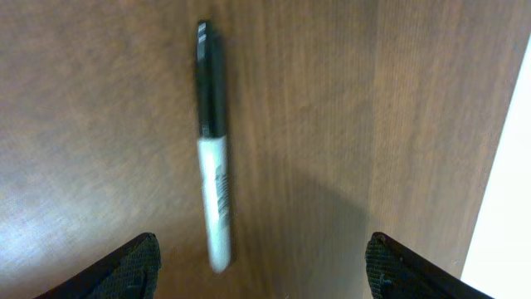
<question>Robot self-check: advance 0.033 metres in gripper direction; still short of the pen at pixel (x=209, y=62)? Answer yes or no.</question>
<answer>Yes.</answer>
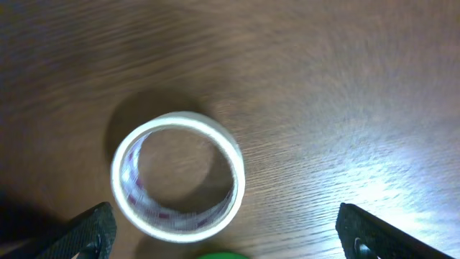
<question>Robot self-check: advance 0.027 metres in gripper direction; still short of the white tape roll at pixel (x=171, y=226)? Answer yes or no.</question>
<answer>Yes.</answer>
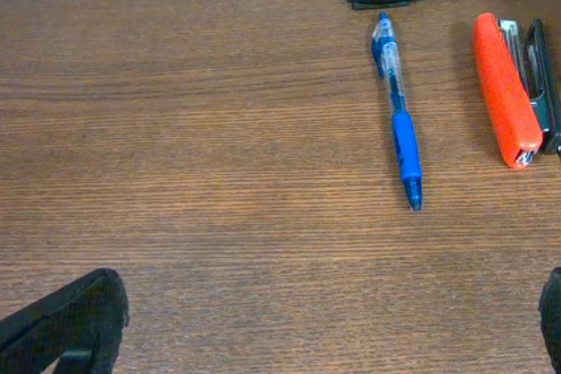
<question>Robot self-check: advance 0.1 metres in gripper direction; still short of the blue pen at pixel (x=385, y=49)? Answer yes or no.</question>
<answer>Yes.</answer>
